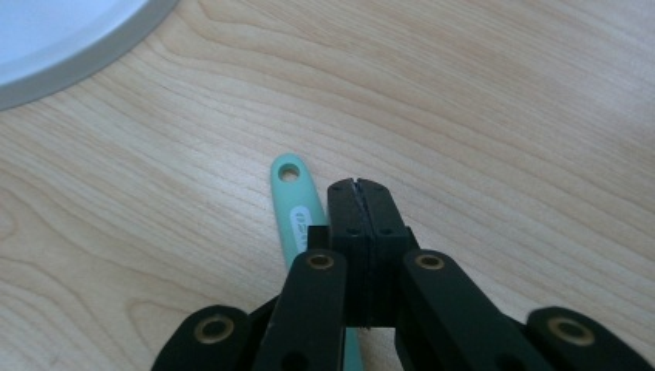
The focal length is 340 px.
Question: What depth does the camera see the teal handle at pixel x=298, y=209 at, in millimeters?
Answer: 118 mm

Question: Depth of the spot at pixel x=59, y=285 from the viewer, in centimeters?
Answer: 11.5 cm

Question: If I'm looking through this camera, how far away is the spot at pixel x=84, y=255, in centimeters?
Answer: 11.9 cm

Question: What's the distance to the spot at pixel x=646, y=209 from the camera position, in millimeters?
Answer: 129 mm

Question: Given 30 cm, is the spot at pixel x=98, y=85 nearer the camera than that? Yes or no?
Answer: yes

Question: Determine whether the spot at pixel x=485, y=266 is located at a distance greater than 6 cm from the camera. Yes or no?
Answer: yes

